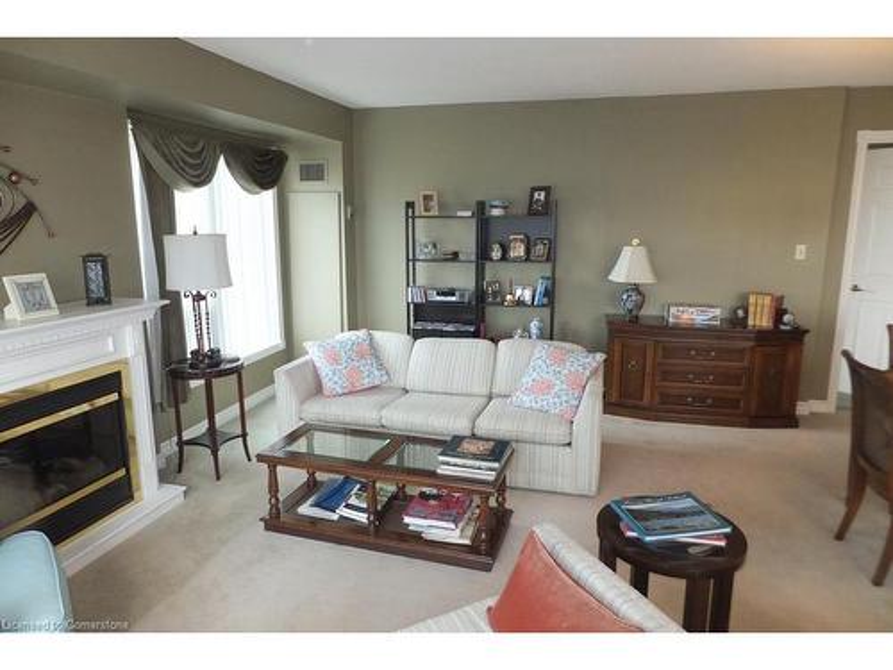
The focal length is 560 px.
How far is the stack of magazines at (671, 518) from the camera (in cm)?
175.7
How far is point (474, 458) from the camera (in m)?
2.414
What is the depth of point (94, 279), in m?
2.629
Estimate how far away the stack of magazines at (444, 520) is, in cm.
249.6
